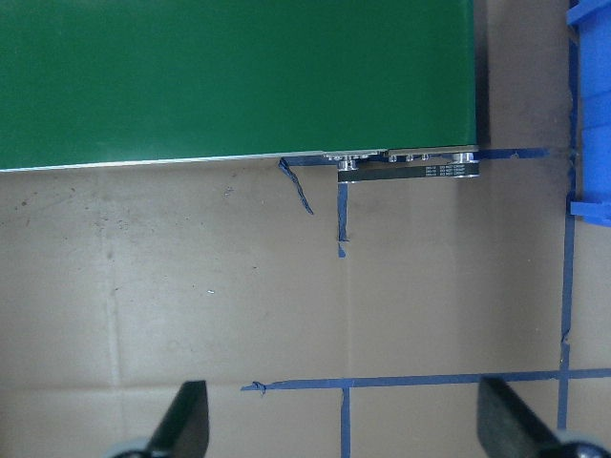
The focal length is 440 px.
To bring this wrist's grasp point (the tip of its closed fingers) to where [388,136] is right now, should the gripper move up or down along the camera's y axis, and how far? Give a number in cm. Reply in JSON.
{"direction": "up", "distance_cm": 13.7}

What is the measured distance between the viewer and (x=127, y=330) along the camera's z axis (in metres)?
0.474

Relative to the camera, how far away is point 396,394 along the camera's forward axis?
48.3 cm

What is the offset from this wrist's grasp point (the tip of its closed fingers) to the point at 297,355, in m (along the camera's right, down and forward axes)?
(-0.023, 0.078, 0.317)

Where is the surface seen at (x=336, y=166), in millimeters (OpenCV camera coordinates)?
(30, -64, 457)

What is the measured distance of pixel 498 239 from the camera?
46.6cm

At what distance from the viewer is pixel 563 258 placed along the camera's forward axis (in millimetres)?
468

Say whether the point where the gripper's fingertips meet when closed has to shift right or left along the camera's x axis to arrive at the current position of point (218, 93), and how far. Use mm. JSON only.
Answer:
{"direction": "left", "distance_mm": 88}

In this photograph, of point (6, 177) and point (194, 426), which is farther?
point (6, 177)

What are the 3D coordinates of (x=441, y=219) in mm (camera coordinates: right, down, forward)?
(140, -10, 463)

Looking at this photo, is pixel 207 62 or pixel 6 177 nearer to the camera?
pixel 207 62

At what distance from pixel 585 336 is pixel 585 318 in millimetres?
20

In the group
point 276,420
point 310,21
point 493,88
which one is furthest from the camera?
point 276,420

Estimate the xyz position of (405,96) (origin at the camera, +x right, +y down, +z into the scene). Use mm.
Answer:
(84, -114, 382)

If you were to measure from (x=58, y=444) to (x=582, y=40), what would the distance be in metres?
0.693

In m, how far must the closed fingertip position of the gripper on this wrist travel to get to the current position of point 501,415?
0.055

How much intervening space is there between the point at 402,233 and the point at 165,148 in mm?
247

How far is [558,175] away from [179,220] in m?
0.396

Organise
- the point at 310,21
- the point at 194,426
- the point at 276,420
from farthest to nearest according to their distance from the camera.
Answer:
the point at 276,420, the point at 310,21, the point at 194,426

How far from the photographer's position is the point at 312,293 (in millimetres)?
471

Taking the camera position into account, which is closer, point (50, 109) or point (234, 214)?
point (50, 109)

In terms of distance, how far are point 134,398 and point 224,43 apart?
377mm

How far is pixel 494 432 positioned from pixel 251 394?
38.7cm

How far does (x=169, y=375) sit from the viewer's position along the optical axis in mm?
479

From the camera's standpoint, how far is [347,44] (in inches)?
14.87

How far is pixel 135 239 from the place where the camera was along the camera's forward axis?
46.4cm

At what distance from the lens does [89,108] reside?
15.03 inches
